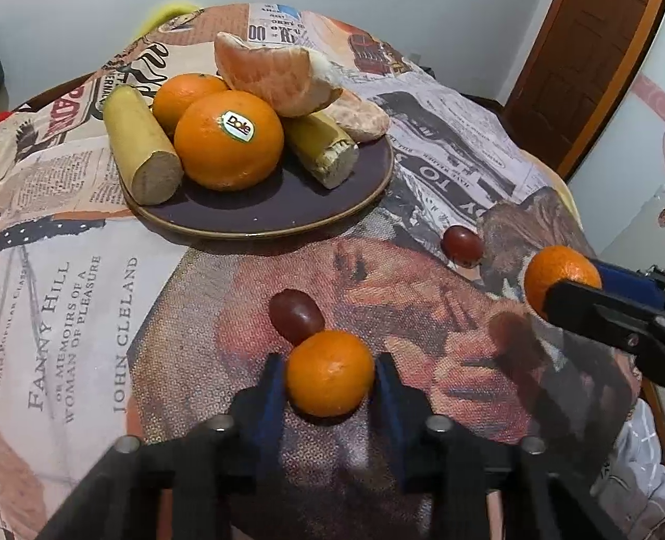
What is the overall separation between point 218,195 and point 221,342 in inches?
3.88

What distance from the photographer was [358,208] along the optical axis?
0.18 metres

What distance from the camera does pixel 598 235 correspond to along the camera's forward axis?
94.3cm

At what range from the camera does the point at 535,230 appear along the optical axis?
23.8 cm

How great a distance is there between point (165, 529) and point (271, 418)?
6.5cm

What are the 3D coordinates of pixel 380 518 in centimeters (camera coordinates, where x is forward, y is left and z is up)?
(9.1, -1.8, -9.1)

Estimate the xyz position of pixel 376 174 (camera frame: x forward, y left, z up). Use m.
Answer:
(0.204, -0.029, 0.063)

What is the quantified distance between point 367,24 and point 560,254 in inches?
67.09

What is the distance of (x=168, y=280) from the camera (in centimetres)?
14.2

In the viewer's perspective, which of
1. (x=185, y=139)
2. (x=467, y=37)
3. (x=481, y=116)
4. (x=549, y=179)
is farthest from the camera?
(x=467, y=37)

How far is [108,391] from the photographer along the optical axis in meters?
0.10

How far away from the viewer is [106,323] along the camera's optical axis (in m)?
0.12

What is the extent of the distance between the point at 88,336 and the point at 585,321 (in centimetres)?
20.5

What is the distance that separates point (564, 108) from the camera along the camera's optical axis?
1415mm

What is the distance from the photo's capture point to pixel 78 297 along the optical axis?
12.3cm

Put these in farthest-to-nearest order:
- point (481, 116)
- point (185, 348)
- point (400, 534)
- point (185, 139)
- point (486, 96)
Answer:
1. point (486, 96)
2. point (481, 116)
3. point (185, 139)
4. point (185, 348)
5. point (400, 534)

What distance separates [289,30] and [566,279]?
602 mm

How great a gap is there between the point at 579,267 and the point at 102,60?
64.52 inches

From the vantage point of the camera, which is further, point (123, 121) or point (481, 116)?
point (481, 116)

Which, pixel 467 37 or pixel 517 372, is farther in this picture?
pixel 467 37

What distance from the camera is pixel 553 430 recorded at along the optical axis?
4.55 inches

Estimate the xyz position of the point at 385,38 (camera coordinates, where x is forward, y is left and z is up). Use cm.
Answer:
(136.2, -27.8, 123.6)

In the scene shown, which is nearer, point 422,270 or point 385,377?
point 385,377
